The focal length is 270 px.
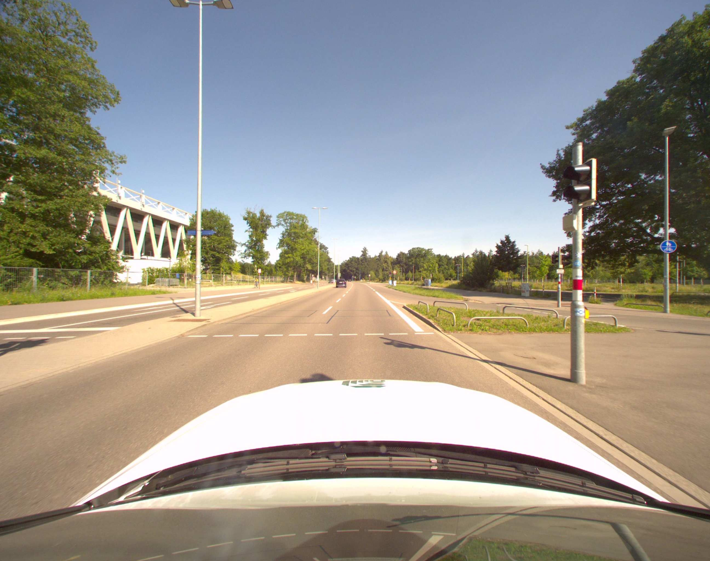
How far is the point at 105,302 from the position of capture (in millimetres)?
16852

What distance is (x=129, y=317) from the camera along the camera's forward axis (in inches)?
449

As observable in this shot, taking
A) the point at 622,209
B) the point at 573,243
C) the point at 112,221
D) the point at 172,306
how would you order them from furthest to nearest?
the point at 112,221, the point at 573,243, the point at 622,209, the point at 172,306

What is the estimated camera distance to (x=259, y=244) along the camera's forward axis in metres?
77.6

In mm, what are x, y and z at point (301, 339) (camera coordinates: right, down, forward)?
(-1527, 1542, 6887)

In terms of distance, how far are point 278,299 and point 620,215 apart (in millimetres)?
25306

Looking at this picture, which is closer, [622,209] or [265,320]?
[265,320]

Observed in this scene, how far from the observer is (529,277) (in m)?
53.0

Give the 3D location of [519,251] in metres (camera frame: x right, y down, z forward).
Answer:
(17.95, -3.10, 29.85)

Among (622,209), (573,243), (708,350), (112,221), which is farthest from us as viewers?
(112,221)

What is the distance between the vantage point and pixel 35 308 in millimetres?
13324

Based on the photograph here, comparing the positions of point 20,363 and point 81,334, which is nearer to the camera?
point 20,363

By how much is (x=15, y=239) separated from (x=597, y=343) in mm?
32007

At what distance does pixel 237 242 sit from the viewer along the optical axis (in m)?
71.3

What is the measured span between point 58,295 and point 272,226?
203ft

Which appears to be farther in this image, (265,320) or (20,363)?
(265,320)

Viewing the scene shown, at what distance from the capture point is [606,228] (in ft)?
78.9

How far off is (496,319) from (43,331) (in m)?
14.9

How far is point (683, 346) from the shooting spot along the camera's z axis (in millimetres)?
5943

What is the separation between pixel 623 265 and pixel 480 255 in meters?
14.3

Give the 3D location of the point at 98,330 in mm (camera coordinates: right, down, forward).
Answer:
(-8292, 1602, 8410)

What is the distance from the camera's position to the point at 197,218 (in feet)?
33.9

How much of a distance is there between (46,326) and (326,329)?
10399 mm
